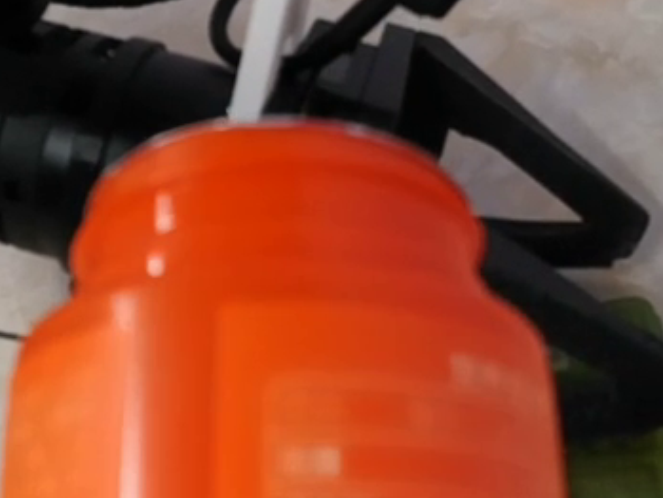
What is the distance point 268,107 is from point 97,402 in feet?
0.434

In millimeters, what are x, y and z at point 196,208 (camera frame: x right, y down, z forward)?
(-11, -3, 80)

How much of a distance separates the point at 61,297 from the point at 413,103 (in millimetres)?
146

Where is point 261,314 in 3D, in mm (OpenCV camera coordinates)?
(-5, 5, 73)

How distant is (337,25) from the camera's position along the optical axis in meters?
0.208

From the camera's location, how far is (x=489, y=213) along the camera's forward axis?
0.985 ft

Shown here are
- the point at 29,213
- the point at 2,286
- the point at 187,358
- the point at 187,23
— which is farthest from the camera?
the point at 187,23

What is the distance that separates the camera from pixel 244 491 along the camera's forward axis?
0.067 m

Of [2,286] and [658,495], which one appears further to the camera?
[2,286]

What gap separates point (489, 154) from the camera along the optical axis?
31.8 cm

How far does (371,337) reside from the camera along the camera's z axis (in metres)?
0.075

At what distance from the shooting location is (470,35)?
366mm

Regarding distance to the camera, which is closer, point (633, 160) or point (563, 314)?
point (563, 314)

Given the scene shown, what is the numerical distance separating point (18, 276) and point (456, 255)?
0.908ft

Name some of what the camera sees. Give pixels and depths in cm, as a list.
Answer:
- uncapped orange bottle (287, 409): 7.0 cm

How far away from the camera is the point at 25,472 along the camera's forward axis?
0.078 meters

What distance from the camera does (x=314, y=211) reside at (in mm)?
81
